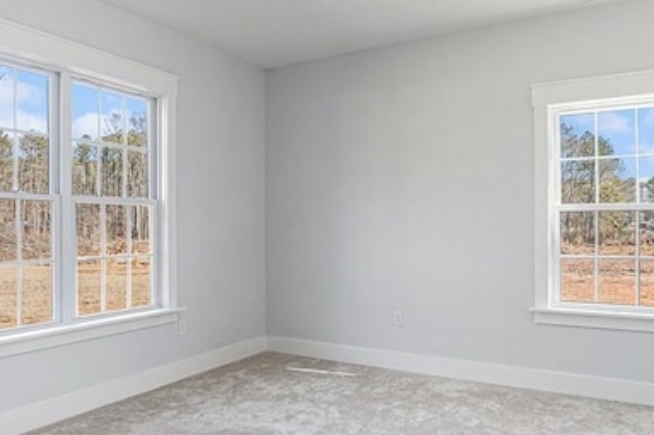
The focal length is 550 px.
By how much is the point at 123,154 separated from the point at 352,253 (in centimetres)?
214

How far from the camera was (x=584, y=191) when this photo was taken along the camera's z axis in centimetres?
418

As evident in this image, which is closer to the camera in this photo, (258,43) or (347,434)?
(347,434)

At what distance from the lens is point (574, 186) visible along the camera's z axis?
4212mm

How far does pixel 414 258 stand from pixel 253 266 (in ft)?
5.20

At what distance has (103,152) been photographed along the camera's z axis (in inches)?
157

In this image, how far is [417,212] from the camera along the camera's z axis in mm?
4691

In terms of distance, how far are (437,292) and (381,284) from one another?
0.52m

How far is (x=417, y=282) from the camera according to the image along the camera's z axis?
4688 mm

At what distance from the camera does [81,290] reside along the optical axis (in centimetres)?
376

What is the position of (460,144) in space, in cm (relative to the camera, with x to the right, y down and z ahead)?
(108, -59, 452)

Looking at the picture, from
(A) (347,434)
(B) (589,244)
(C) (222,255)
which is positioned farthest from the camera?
(C) (222,255)

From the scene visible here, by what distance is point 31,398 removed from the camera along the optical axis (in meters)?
3.28

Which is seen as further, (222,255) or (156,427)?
(222,255)

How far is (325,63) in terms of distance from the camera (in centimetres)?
517

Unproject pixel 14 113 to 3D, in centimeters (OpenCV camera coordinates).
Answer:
(-195, -65, 339)

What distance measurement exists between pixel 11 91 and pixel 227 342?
8.86ft

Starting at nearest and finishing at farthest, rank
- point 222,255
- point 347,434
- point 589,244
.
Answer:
1. point 347,434
2. point 589,244
3. point 222,255

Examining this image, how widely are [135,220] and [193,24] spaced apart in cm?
160

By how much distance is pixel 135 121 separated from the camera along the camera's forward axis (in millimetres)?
4252

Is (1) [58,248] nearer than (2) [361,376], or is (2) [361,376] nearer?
(1) [58,248]

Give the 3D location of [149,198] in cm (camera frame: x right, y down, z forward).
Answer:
(-141, -15, 431)

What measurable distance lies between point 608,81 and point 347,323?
9.32ft
